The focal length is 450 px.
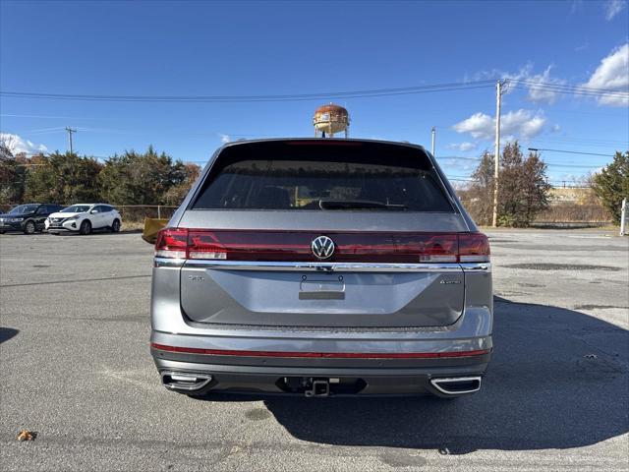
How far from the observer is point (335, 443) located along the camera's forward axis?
2.99m

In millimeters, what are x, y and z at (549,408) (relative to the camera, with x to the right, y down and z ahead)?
(1840, 1348, 3514)

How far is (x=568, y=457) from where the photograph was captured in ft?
9.41

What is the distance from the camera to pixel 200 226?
2.55 metres

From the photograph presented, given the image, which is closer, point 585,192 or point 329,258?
point 329,258

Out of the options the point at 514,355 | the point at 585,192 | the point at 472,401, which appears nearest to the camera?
the point at 472,401

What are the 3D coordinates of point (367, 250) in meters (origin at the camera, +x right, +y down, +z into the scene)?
(0.29, 0.08, 2.47)

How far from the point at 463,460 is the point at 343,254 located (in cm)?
156

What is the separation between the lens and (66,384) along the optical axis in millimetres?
3828

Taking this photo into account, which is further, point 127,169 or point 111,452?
point 127,169

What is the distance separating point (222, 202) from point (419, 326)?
1.39 m

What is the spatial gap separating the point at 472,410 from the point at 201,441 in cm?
203

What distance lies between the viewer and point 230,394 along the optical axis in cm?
288

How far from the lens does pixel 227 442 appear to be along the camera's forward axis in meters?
2.98

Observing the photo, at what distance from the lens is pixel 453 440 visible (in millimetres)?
3061

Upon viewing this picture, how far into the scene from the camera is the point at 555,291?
812cm

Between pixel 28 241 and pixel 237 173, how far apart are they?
63.1 feet

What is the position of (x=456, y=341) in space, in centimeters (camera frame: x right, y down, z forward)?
(78, 58, 248)

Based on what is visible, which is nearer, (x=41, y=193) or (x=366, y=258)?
(x=366, y=258)

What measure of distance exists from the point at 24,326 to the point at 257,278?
14.8 feet

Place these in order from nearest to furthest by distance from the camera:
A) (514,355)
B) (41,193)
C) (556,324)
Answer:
(514,355) → (556,324) → (41,193)

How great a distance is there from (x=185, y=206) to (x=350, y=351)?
131cm

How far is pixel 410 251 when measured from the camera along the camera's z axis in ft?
8.18
